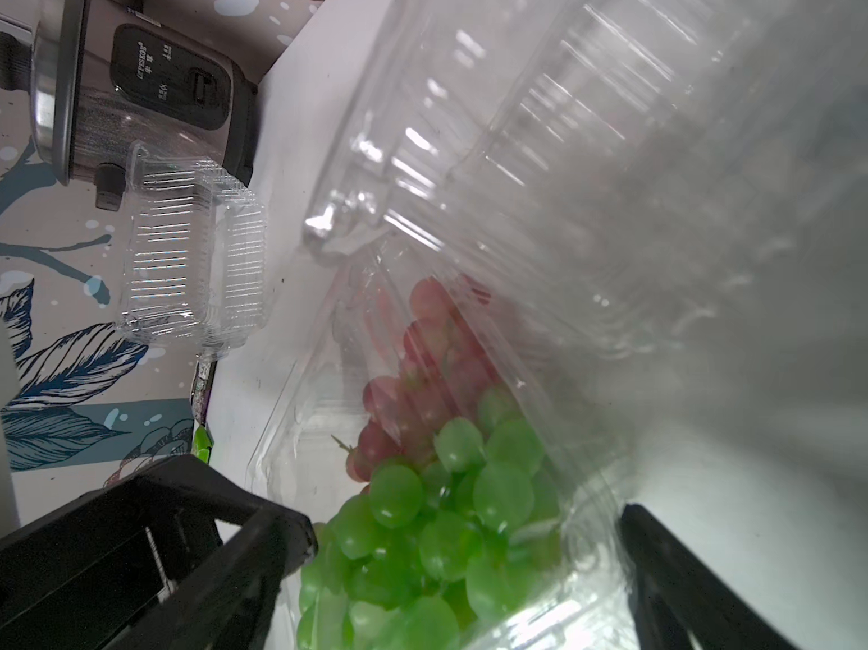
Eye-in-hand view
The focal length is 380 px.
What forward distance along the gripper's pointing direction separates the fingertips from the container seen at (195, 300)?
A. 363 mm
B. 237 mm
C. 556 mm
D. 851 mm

B

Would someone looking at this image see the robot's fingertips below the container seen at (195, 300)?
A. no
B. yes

B

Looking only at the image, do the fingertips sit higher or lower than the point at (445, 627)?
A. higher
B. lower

A

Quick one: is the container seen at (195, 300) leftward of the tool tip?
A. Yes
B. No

A

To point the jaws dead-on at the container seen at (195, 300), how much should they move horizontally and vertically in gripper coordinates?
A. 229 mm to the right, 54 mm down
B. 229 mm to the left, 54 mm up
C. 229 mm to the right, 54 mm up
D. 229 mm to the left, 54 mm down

D

